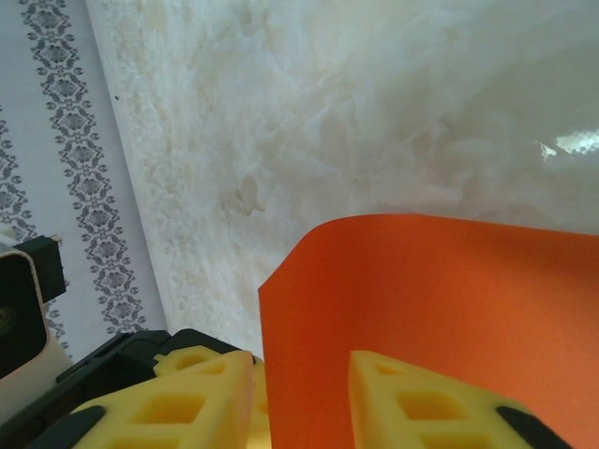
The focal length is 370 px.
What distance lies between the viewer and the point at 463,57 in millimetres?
106

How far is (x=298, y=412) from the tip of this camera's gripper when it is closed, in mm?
35

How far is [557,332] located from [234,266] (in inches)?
9.77

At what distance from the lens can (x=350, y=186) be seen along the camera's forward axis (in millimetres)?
163

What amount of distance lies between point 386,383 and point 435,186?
7.5 cm

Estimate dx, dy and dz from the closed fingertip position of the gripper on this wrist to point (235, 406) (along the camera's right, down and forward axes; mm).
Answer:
(-13, -1, -23)

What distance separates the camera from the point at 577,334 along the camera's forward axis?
0.312 ft

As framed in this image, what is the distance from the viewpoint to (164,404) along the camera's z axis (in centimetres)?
7.0

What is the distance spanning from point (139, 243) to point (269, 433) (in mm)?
649

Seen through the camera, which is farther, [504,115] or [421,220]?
[421,220]

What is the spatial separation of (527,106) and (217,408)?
102 mm

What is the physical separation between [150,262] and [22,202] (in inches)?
8.97

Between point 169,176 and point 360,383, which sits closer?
point 360,383

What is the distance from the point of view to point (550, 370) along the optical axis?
103mm

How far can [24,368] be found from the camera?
0.391 ft

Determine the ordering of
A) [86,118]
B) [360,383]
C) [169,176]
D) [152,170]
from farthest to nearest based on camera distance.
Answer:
[86,118] > [152,170] > [169,176] > [360,383]

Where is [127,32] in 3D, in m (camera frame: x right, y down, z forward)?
(-0.207, -0.236, 0.438)

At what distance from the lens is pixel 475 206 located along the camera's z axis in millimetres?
114

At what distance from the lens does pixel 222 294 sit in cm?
36.0

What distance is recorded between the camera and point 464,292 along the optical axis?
11.6 centimetres

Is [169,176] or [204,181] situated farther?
[169,176]

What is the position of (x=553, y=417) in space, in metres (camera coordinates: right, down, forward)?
(0.073, 0.054, 0.105)

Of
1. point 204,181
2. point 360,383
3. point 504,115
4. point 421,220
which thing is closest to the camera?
point 360,383

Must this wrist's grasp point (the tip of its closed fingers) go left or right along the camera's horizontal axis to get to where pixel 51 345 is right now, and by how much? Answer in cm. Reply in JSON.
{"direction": "left", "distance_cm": 8.8}

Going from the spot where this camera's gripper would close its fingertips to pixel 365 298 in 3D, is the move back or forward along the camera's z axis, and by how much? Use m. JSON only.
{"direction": "forward", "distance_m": 0.053}

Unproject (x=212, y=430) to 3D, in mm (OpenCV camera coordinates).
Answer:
(-14, 32, 57)
